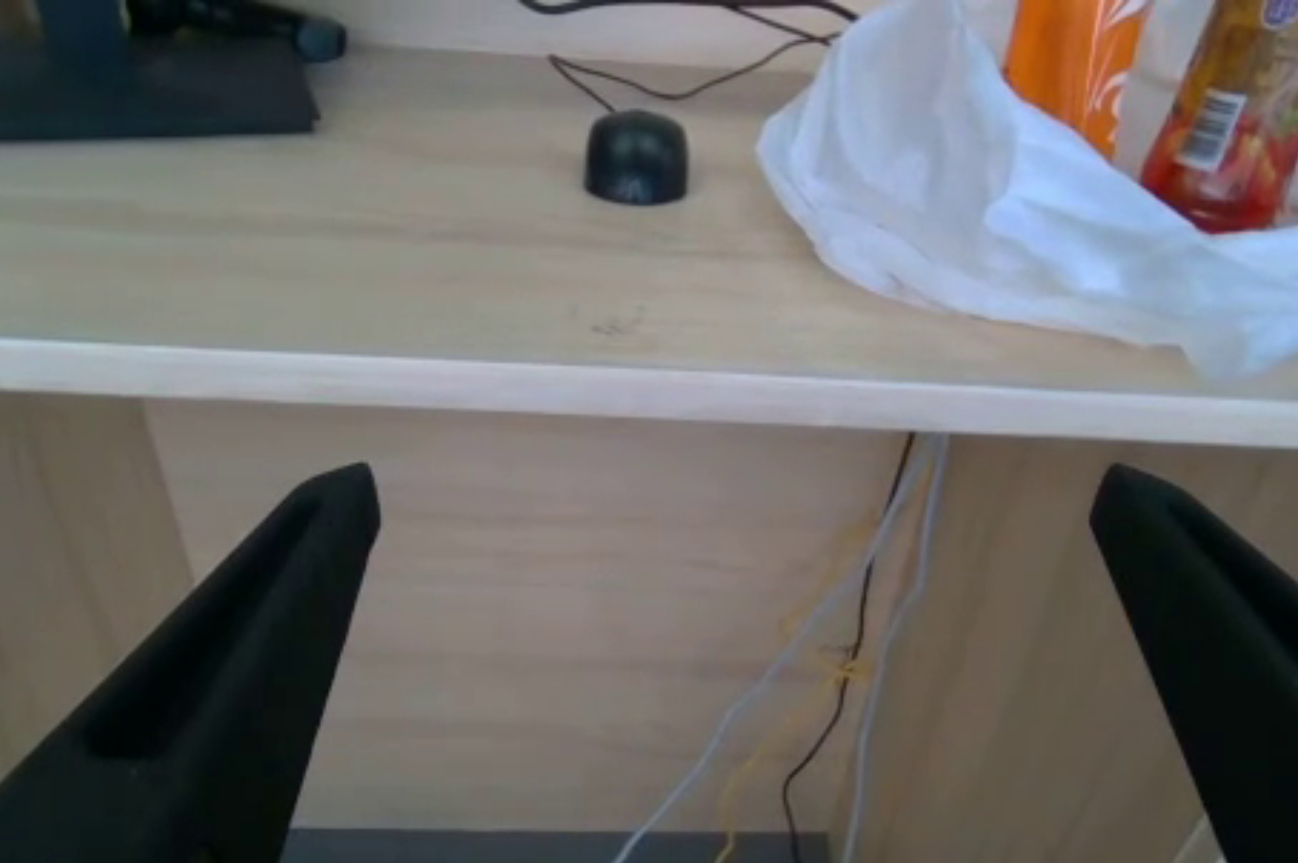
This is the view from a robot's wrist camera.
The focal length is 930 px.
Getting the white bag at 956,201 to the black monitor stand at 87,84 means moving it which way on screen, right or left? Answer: left
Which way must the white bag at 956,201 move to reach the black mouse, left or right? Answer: left
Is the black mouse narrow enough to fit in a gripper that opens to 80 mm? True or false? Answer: true
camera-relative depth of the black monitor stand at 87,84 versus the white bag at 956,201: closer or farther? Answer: farther
